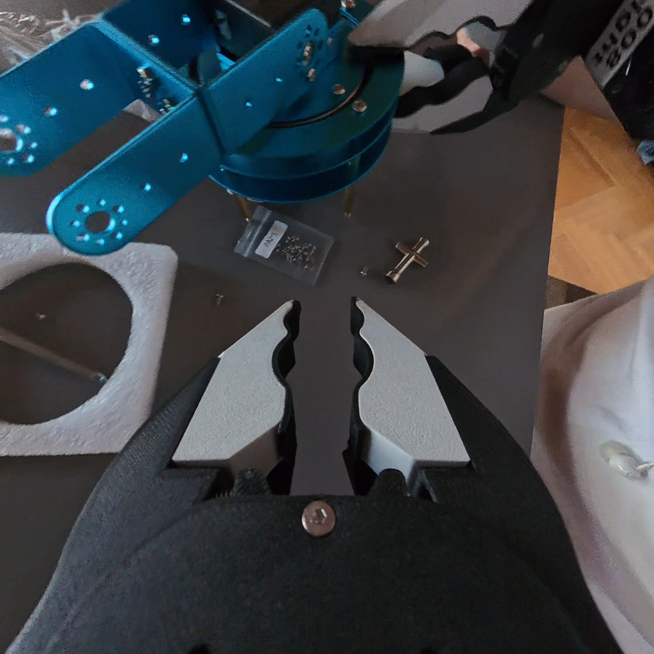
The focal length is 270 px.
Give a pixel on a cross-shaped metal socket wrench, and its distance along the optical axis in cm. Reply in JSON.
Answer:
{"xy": [410, 260], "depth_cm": 19.8}

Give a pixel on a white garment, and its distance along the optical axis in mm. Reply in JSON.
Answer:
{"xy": [601, 424], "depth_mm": 177}

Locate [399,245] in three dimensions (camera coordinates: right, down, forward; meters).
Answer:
(0.053, -0.060, 0.202)

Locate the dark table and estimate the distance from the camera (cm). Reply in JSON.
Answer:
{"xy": [442, 336], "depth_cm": 19.3}

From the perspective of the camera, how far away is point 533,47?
159 millimetres

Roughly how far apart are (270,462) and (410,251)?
0.572 ft

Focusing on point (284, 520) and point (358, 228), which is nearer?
point (284, 520)

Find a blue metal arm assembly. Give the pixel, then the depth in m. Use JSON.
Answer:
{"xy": [300, 141], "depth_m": 0.121}

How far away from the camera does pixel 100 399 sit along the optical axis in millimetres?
142

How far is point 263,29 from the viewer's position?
0.106 m

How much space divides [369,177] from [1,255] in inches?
9.56

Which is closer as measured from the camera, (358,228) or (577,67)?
(358,228)

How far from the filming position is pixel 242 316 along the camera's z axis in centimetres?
17.8

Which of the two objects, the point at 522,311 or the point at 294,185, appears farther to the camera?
the point at 522,311

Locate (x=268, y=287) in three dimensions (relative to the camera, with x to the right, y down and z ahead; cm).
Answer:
(-4.0, -2.7, 18.6)

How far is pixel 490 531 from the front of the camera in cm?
5.1

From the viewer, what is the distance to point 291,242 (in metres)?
0.197

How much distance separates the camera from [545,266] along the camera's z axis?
22.1cm

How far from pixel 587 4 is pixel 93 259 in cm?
31.0

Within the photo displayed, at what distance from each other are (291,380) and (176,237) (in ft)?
0.407

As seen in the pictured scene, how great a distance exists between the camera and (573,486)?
0.181m
